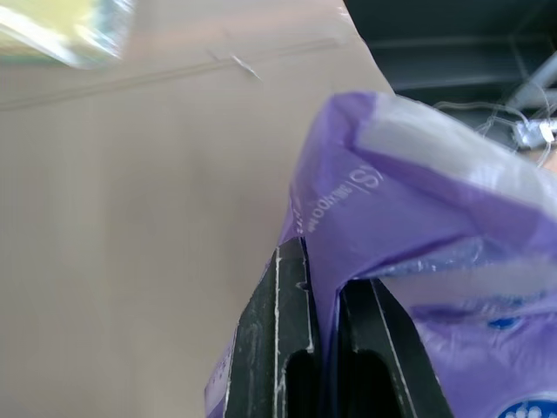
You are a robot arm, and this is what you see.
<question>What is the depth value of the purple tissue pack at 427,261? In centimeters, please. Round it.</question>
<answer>8 centimeters</answer>
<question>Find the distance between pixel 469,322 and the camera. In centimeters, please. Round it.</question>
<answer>10 centimeters</answer>
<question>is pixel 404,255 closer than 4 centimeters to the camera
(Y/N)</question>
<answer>N</answer>
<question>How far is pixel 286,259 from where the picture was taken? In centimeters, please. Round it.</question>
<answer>7 centimeters</answer>
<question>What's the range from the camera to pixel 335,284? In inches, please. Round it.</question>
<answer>3 inches</answer>
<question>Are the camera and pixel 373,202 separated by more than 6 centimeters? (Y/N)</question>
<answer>Y</answer>
